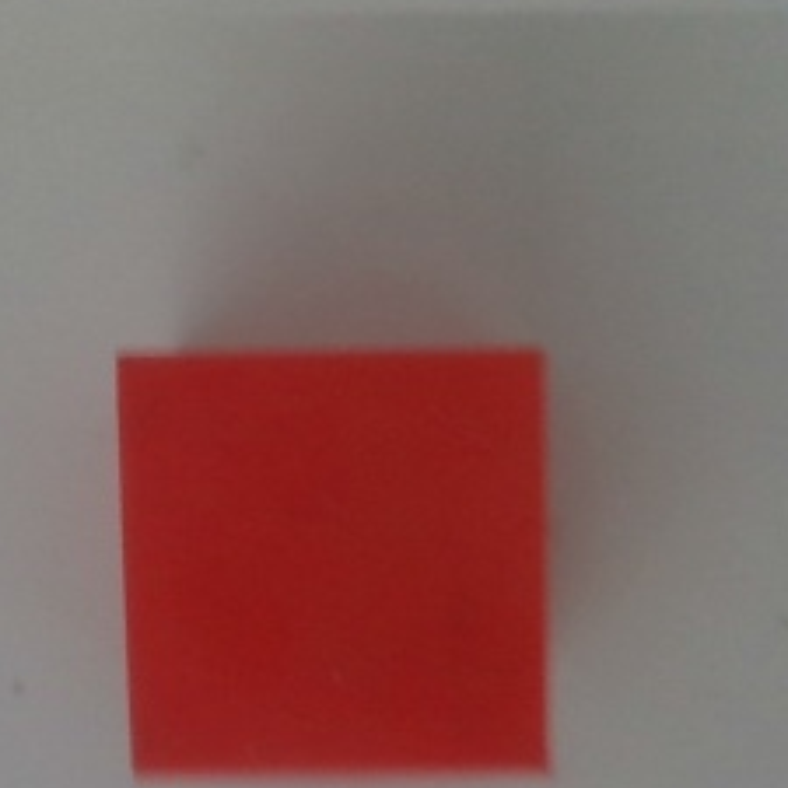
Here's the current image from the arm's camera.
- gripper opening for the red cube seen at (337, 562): 5 cm
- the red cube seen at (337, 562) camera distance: 18 cm
